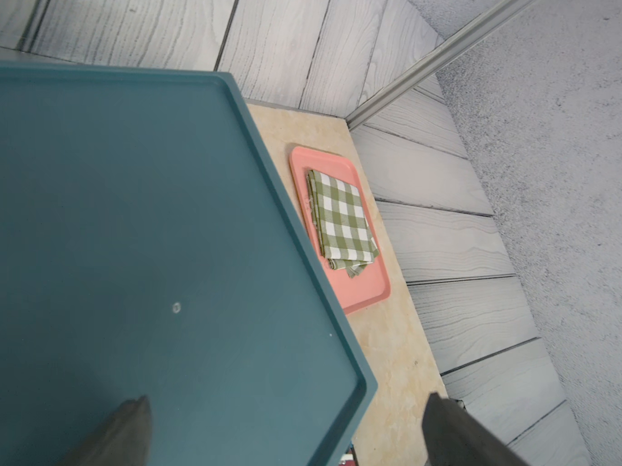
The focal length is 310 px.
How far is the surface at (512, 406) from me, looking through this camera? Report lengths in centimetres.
73.9 centimetres
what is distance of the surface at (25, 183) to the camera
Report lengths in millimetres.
93 millimetres
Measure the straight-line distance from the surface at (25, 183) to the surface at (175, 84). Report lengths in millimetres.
85 millimetres
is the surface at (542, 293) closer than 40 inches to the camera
Yes
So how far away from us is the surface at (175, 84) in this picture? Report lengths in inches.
5.9 inches
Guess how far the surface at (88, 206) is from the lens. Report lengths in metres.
0.105 metres
